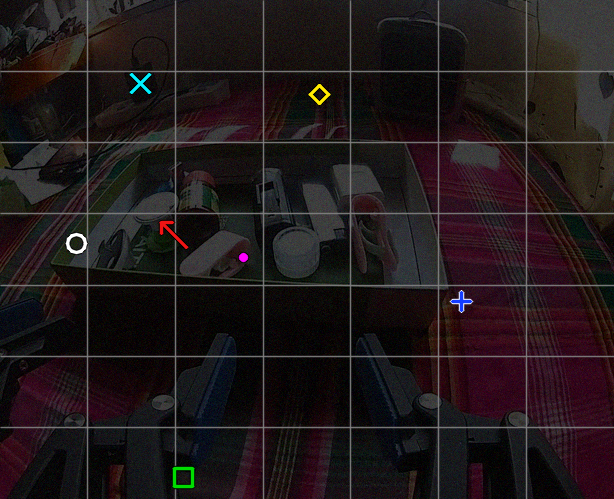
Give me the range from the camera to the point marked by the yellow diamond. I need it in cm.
About 44.2 centimeters.
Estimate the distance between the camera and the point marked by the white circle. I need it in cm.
About 18.3 centimeters.
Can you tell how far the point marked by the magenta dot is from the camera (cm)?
About 19.3 centimeters.
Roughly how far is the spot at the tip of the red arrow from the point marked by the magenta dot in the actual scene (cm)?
About 6.3 centimeters.
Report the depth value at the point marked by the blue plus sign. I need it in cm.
About 16.9 centimeters.
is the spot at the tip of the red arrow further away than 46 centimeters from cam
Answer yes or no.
No.
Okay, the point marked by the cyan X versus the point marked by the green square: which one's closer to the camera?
The point marked by the green square.
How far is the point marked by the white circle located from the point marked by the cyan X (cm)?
About 39.9 centimeters.
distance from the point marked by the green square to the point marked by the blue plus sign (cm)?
About 17.8 centimeters.
